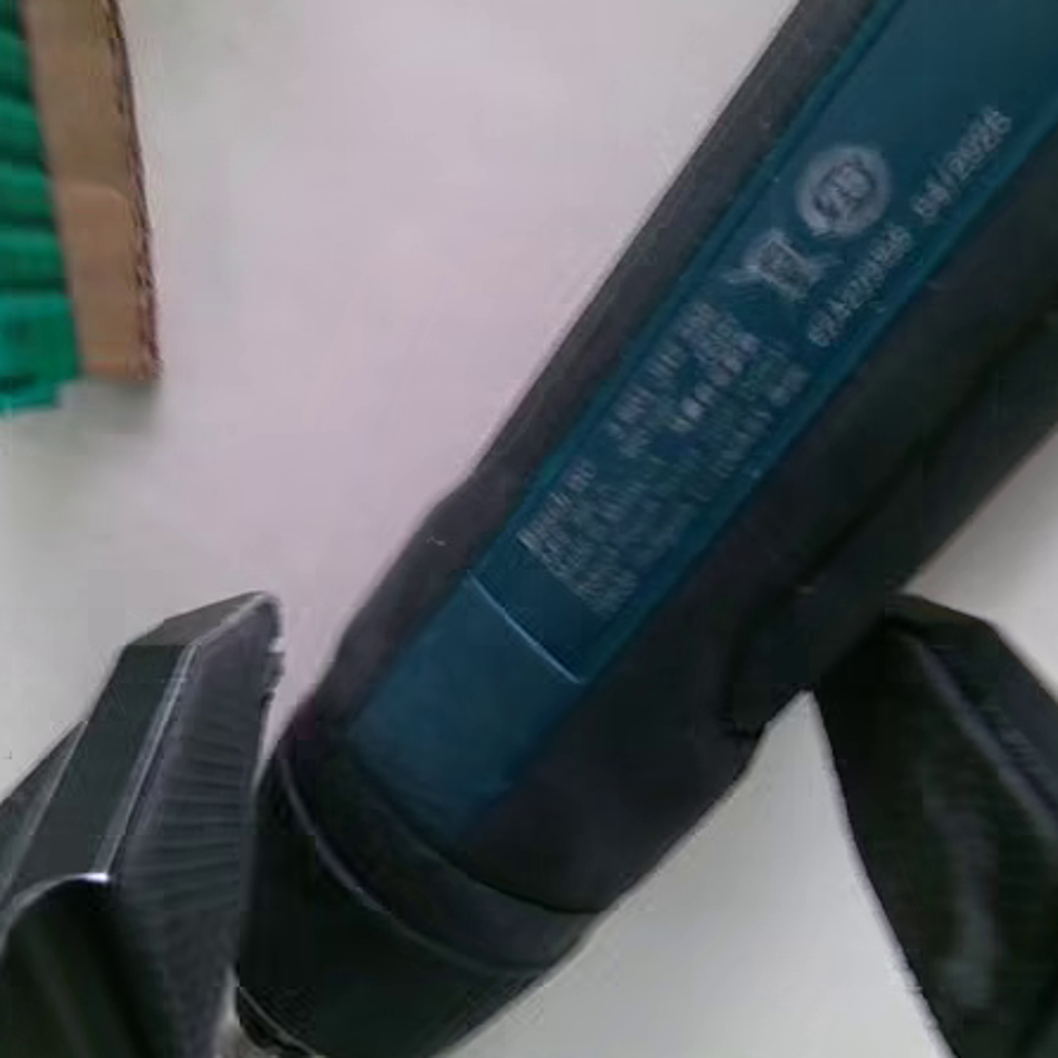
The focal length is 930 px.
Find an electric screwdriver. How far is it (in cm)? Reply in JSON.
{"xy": [950, 200], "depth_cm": 6.5}
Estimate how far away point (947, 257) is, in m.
0.07
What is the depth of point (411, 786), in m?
0.09
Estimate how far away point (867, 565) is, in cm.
7.4
